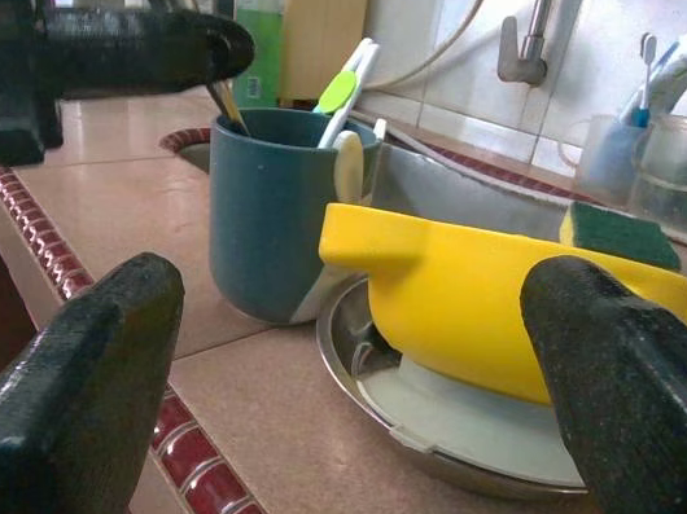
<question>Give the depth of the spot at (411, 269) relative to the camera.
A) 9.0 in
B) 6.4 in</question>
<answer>B</answer>
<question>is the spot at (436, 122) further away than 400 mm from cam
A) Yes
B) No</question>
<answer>A</answer>
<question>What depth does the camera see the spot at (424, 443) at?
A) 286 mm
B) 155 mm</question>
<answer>B</answer>
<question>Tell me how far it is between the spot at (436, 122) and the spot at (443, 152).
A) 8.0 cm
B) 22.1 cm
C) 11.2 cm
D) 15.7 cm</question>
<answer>C</answer>
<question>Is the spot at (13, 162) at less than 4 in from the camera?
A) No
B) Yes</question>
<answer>A</answer>
